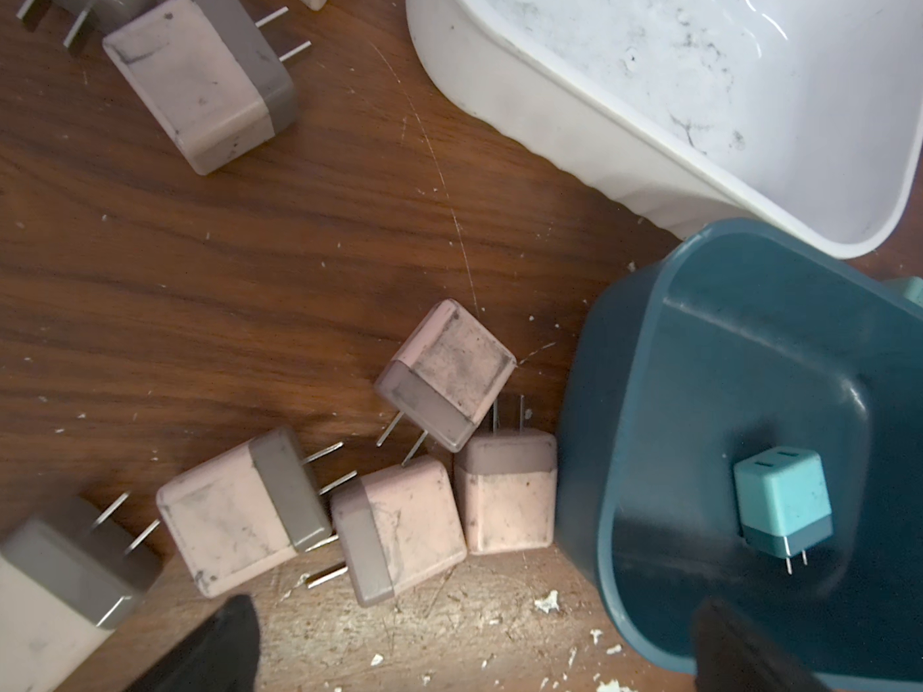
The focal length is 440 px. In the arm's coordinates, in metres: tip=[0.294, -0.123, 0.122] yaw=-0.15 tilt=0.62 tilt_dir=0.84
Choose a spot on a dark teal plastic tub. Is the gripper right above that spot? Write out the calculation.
Dark teal plastic tub: at (747, 347)
Spot straight below the gripper: (394, 496)
Offset right in the image: about 0.206 m
Offset up in the image: about 0.054 m
Image right, in the arm's axes = (cos(yaw), sin(yaw)) = (cos(-0.15), sin(-0.15)) = (0.989, -0.149)
Image up, in the arm's axes = (-sin(yaw), cos(yaw)) = (0.149, 0.989)
Move = offset right * image right + offset up * image up = 0.206 * (0.989, -0.149) + 0.054 * (0.149, 0.989) = (0.212, 0.023) m
New position = tip + move = (0.294, -0.123) + (0.212, 0.023) = (0.506, -0.100) m
Length of the move = sqrt(0.212^2 + 0.023^2) = 0.213 m
Lined up (within 0.02 m)? 0.213 >= 0.02, so no
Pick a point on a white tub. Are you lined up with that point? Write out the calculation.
White tub: at (712, 68)
Spot straight below the gripper: (394, 496)
Offset right in the image: about 0.179 m
Offset up in the image: about 0.200 m
Image right, in the arm's axes = (cos(yaw), sin(yaw)) = (cos(-0.15), sin(-0.15)) = (0.989, -0.149)
Image up, in the arm's axes = (-sin(yaw), cos(yaw)) = (0.149, 0.989)
Move = offset right * image right + offset up * image up = 0.179 * (0.989, -0.149) + 0.200 * (0.149, 0.989) = (0.207, 0.171) m
New position = tip + move = (0.294, -0.123) + (0.207, 0.171) = (0.501, 0.048) m
Length of the move = sqrt(0.207^2 + 0.171^2) = 0.268 m
Lined up (within 0.02 m)? 0.268 >= 0.02, so no
